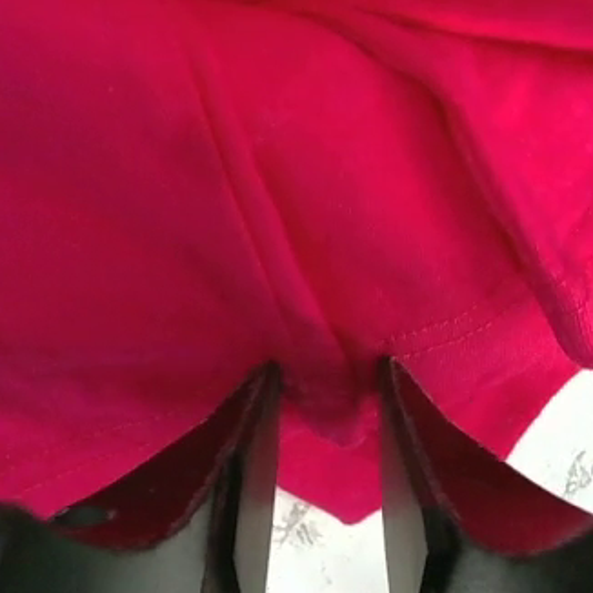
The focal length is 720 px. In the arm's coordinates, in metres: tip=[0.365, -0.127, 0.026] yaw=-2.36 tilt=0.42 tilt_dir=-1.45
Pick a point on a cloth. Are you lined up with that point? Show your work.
Cloth: pixel (115, 131)
Where the gripper would land: (326, 379)
Gap right in the picture ≈ -0.033 m
Gap up in the picture ≈ 0.059 m
Picture right, in the arm's axes = (cos(yaw), sin(yaw)) = (cos(-2.36), sin(-2.36)) = (-0.710, -0.704)
Picture up, in the arm's axes = (-sin(yaw), cos(yaw)) = (0.704, -0.710)
Move = gap right × picture right + gap up × picture up = -0.033 × (-0.710, -0.704) + 0.059 × (0.704, -0.710) = (0.065, -0.019) m
Goal = tip + move = (0.365, -0.127) + (0.065, -0.019) = (0.430, -0.146) m
Length of the move = √(0.065² + (-0.019)²) = 0.068 m
Lined up (within 0.02 m)? 0.068 ≥ 0.02, so no
